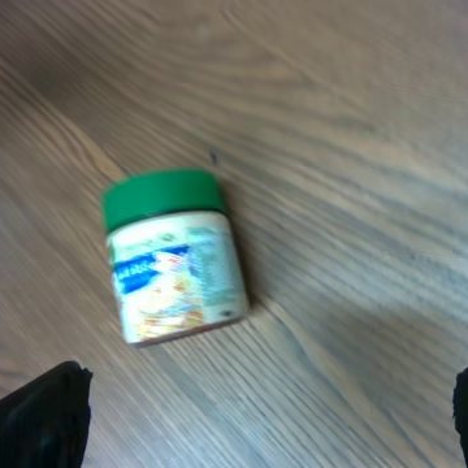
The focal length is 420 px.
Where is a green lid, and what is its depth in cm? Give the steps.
Pixel: (172, 190)
Endpoints: (103, 206), (217, 187)
Size in pixels = √((217 − 103)² + (206 − 187)²) = 116 px
Physical size ≈ 6.1 cm
Distance from the camera = focal length × physical size / size in pixels = 420 × 6.1 / 116 = 22.1 cm
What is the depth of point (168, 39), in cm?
29.8
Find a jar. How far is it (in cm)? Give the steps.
Pixel: (177, 278)
Endpoints: (151, 173), (188, 333)
Size in pixels = √((188 − 151)² + (333 − 173)²) = 164 px
Physical size ≈ 8.3 cm
Distance from the camera = focal length × physical size / size in pixels = 420 × 8.3 / 164 = 21.3 cm
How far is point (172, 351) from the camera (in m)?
0.27
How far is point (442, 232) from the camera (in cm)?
23.1
